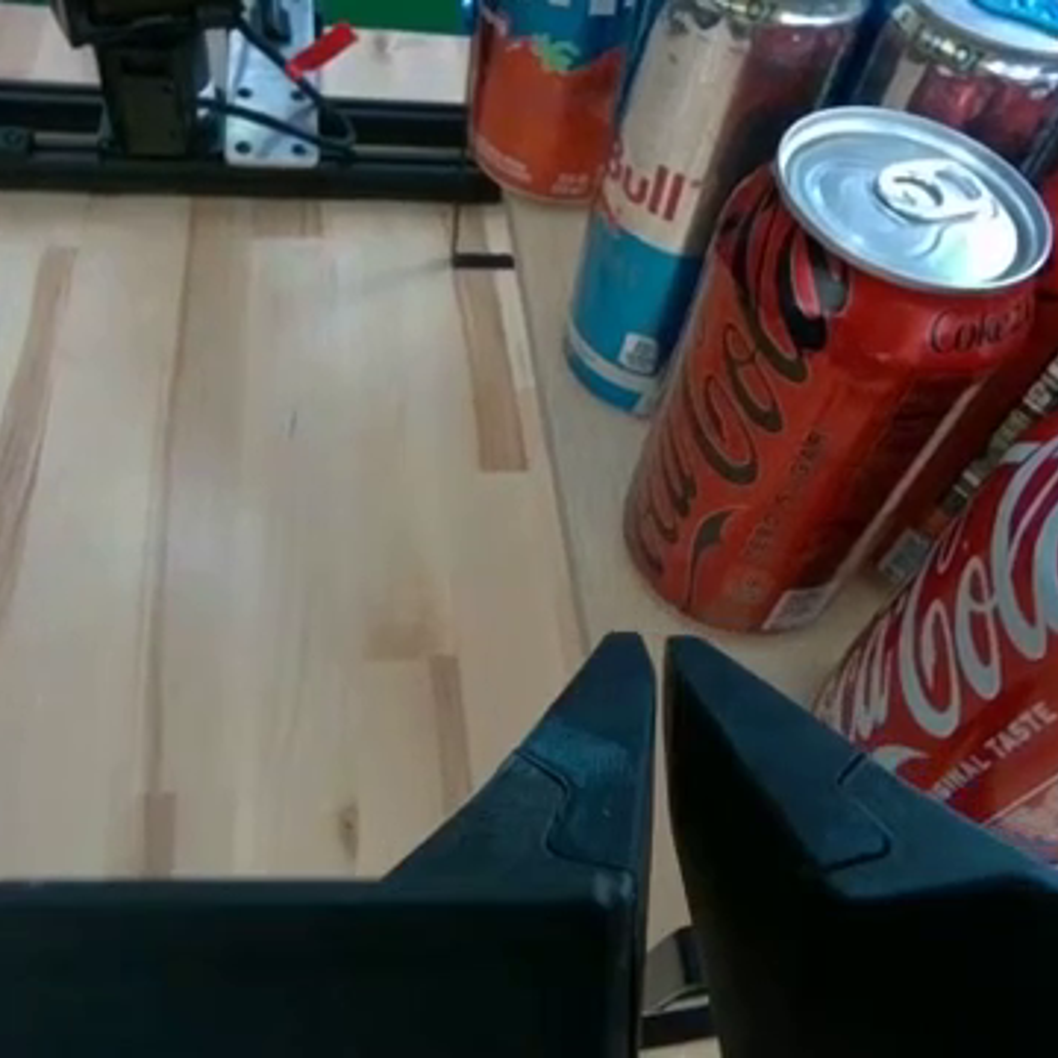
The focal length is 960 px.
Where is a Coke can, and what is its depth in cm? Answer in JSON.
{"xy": [880, 236], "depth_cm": 17.1}
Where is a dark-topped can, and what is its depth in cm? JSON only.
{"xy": [980, 63], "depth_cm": 20.2}
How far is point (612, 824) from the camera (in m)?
0.064
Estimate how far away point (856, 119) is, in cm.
19.1
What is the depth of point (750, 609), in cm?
23.9
